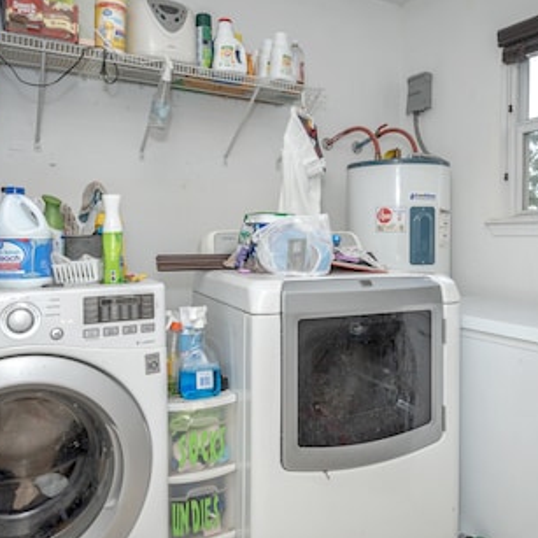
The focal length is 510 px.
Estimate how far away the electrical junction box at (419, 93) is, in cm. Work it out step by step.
Opposite edges: (419, 72), (419, 114)
True span ~ 22.8 cm
Span in pixels = 114 - 72 = 42 px
Depth = focal length * true span / span in pixels = 510 * 22.8 / 42 = 276.9 cm
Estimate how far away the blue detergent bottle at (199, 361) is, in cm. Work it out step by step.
Opposite edges: (195, 305), (200, 399)
True span ~ 28.3 cm
Span in pixels = sqrt((200 - 195)**2 + (399 - 305)**2) = 94 px
Depth = focal length * true span / span in pixels = 510 * 28.3 / 94 = 153.5 cm
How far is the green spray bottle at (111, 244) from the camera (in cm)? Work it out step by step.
Opposite edges: (111, 193), (114, 284)
True span ~ 25.8 cm
Span in pixels = sqrt((114 - 111)**2 + (284 - 193)**2) = 91 px
Depth = focal length * true span / span in pixels = 510 * 25.8 / 91 = 144.6 cm
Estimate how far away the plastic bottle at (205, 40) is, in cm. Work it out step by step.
Opposite edges: (204, 12), (205, 68)
True span ~ 22.5 cm
Span in pixels = sqrt((205 - 204)**2 + (68 - 12)**2) = 56 px
Depth = focal length * true span / span in pixels = 510 * 22.5 / 56 = 204.9 cm
